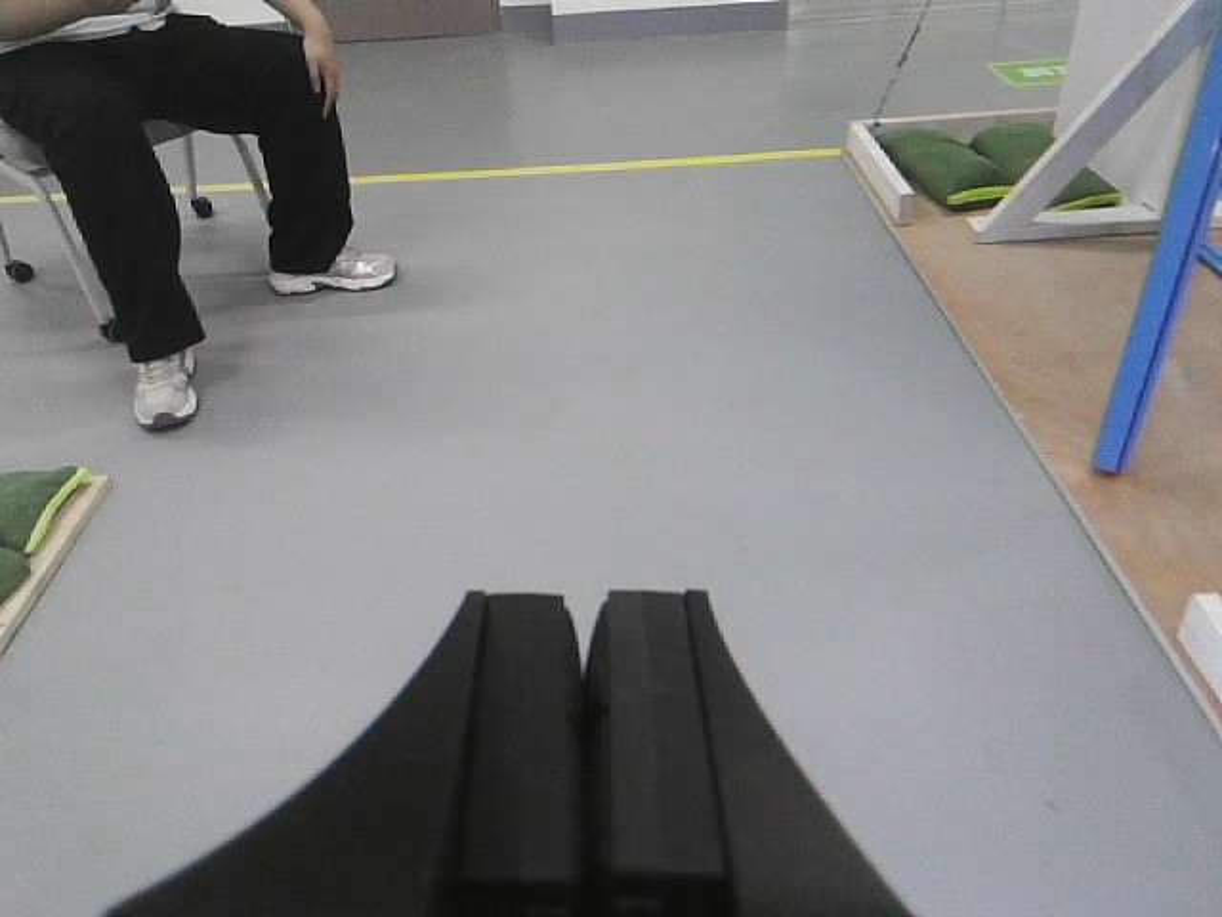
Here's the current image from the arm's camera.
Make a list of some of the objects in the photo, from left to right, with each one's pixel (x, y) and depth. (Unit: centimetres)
1. green sandbag: [944, 167], 232.2 cm
2. green sandbag: [1014, 148], 239.1 cm
3. white support frame: [1020, 216], 210.8 cm
4. brown wooden board: [1047, 323], 184.5 cm
5. blue metal post: [1192, 201], 120.9 cm
6. white block: [1200, 633], 114.2 cm

